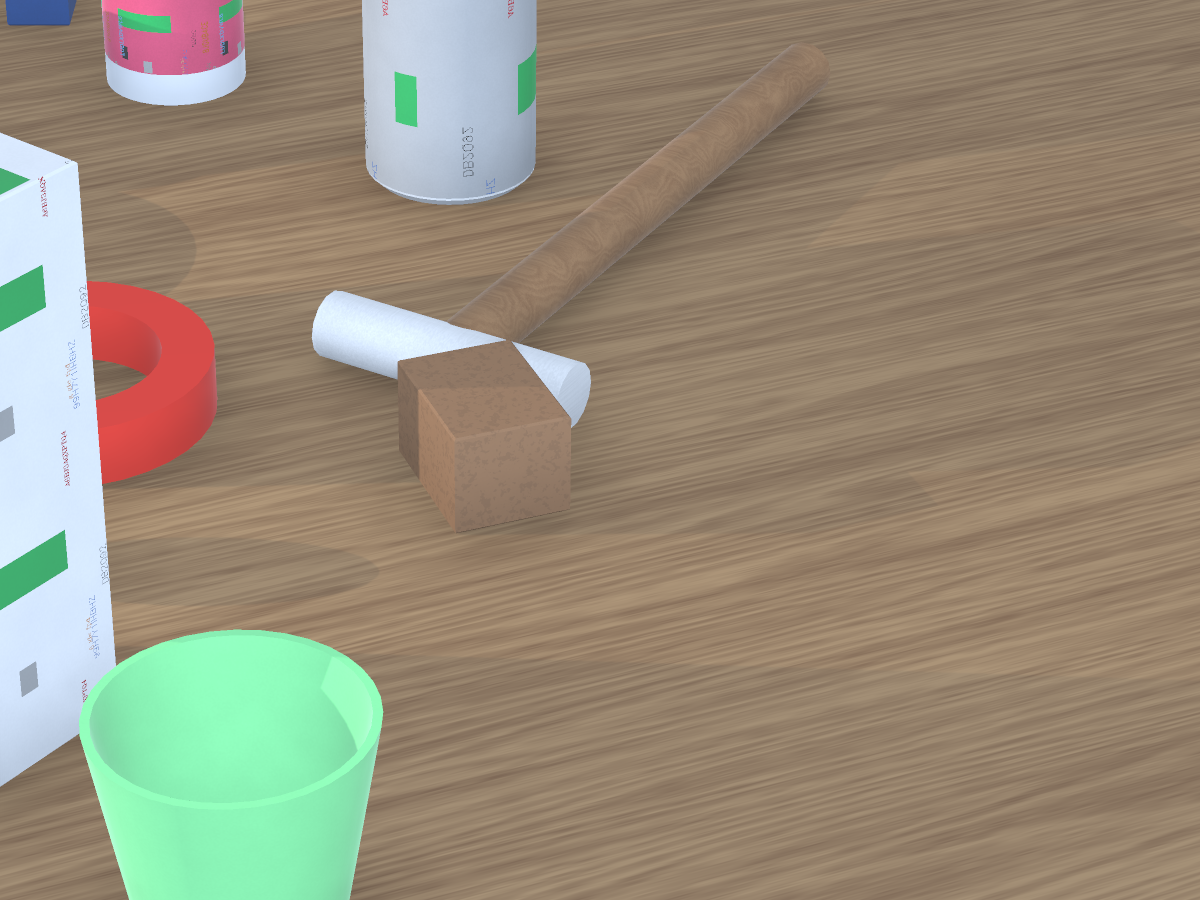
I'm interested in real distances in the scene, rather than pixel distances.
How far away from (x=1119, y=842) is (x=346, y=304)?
1.303 feet

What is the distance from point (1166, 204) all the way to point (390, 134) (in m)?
0.336

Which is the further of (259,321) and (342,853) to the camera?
(259,321)

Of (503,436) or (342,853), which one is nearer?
(342,853)

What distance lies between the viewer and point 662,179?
136.9 centimetres

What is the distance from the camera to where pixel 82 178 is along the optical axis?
4.636ft

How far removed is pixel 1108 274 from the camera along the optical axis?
1353mm

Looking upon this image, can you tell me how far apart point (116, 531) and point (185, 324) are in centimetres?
11.3

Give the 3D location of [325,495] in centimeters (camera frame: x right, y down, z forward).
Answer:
(-10.1, 1.7, 119.8)

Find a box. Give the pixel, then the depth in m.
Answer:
(484, 435), 1.160 m

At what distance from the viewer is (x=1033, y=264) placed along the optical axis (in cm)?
136.0

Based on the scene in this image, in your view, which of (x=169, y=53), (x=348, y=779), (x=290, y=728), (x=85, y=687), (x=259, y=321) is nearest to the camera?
(x=348, y=779)

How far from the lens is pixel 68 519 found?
103.0 cm

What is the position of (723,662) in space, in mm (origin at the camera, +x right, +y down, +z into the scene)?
(42, 73, 1112)

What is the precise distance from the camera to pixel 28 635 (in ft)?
3.387

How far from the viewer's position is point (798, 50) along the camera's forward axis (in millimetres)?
1477

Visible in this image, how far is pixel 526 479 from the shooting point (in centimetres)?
117.7

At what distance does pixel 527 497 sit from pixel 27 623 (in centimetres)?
22.0
